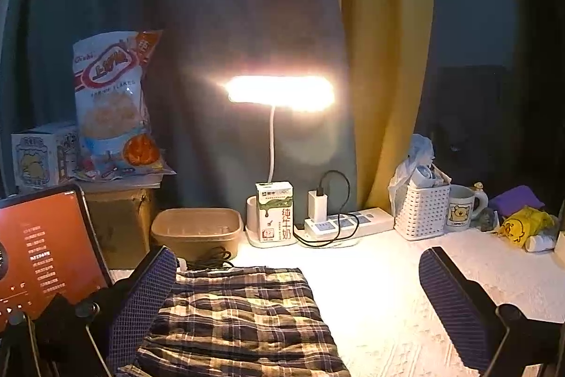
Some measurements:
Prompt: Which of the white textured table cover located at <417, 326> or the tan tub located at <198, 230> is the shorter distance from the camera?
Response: the white textured table cover

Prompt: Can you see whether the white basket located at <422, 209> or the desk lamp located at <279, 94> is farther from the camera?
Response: the white basket

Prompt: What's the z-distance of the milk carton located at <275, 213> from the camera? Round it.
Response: 20 inches

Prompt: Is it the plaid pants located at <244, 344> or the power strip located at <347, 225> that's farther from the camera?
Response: the power strip

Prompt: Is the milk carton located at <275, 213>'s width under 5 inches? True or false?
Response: true

